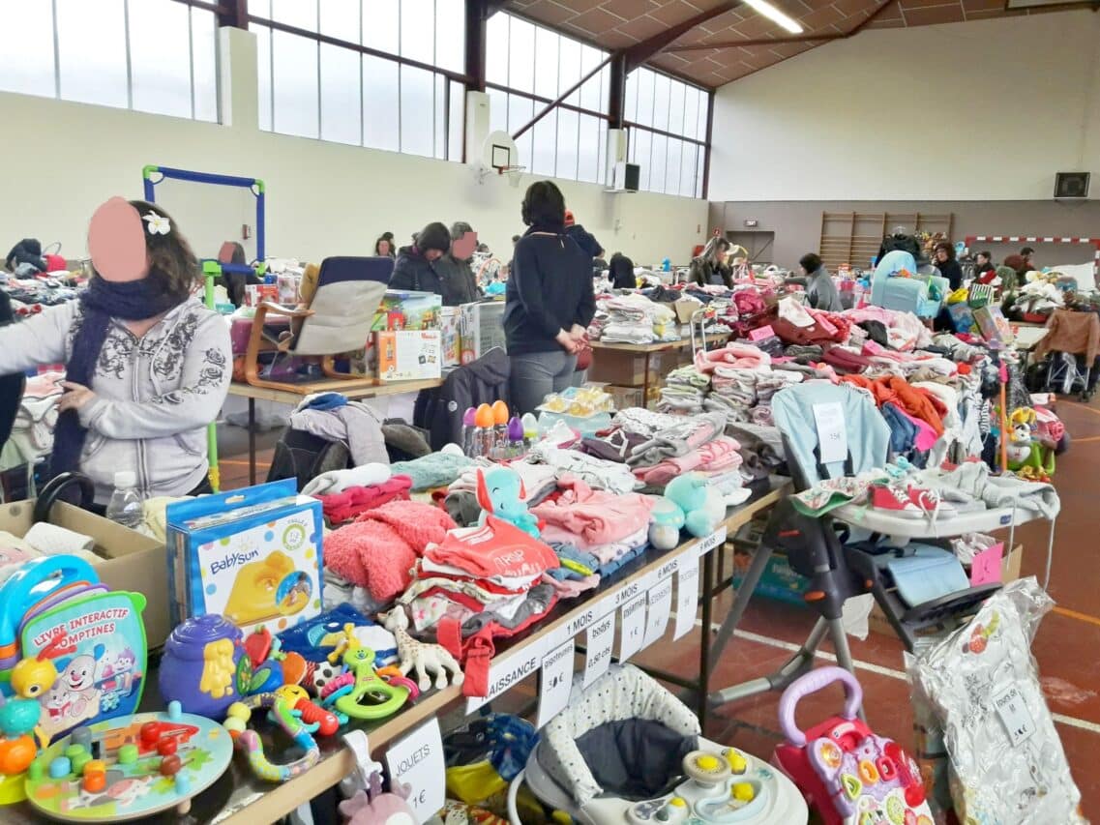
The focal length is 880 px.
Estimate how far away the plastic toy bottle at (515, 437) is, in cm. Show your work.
Edge pixels: (515, 416), (517, 457)
Real size ≈ 11.6 cm
Size in pixels = √((517 - 515)² + (457 - 416)²) = 41 px
Depth = focal length × real size / size in pixels = 880 × 11.6 / 41 = 249.0 cm
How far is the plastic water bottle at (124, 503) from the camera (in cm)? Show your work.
Edge pixels: (127, 471), (127, 527)
Real size ≈ 10.3 cm
Size in pixels = 527 - 471 = 56 px
Depth = focal length × real size / size in pixels = 880 × 10.3 / 56 = 161.9 cm
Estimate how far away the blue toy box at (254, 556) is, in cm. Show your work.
Edge pixels: (167, 555), (322, 555)
Real size ≈ 22.0 cm
Size in pixels = 322 - 167 = 155 px
Depth = focal length × real size / size in pixels = 880 × 22.0 / 155 = 124.9 cm
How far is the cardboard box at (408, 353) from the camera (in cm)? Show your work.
Edge pixels: (375, 356), (442, 356)
Real size ≈ 30.0 cm
Size in pixels = 442 - 375 = 67 px
Depth = focal length × real size / size in pixels = 880 × 30.0 / 67 = 394.0 cm
